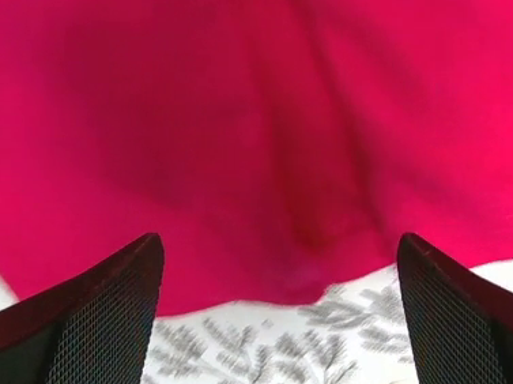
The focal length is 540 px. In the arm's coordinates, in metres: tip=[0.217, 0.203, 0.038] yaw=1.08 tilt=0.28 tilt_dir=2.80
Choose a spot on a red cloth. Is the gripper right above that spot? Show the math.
Red cloth: pixel (278, 57)
Where the gripper would land: (283, 191)
Offset right in the image ~ -0.001 m
Offset up in the image ~ 0.045 m
Image right, in the arm's axes = (cos(yaw), sin(yaw)) = (cos(1.08), sin(1.08)) = (0.471, 0.882)
Image up, in the arm's axes = (-sin(yaw), cos(yaw)) = (-0.882, 0.471)
Move = offset right * image right + offset up * image up = -0.001 * (0.471, 0.882) + 0.045 * (-0.882, 0.471) = (-0.040, 0.020) m
New position = tip + move = (0.217, 0.203) + (-0.040, 0.020) = (0.177, 0.223) m
Distance to move = sqrt((-0.040)**2 + 0.020**2) = 0.045 m
Lined up (within 0.02 m)? 0.045 >= 0.02, so no
